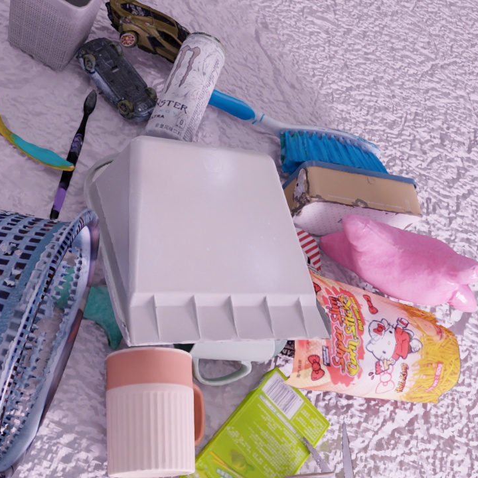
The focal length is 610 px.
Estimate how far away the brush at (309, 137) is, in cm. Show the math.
Edge pixels: (209, 103), (379, 159)
True size across the view ≈ 23.7 cm
Size in the image = √((379 - 209)² + (159 - 103)²) = 179 px
Depth = focal length × true size / size in the image = 610 × 23.7 / 179 = 80.8 cm
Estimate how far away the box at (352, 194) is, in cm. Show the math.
Edge pixels: (286, 200), (415, 188)
True size across the view ≈ 16.4 cm
Size in the image = √((415 - 286)² + (200 - 188)²) = 130 px
Depth = focal length × true size / size in the image = 610 × 16.4 / 130 = 77.0 cm
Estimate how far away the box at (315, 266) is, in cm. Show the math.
Edge pixels: (304, 230), (289, 348)
True size across the view ≈ 13.9 cm
Size in the image = √((304 - 289)² + (348 - 230)²) = 119 px
Depth = focal length × true size / size in the image = 610 × 13.9 / 119 = 71.3 cm
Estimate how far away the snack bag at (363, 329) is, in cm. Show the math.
Edge pixels: (296, 340), (458, 377)
True size across the view ≈ 18.7 cm
Size in the image = √((458 - 296)² + (377 - 340)²) = 166 px
Depth = focal length × true size / size in the image = 610 × 18.7 / 166 = 68.7 cm
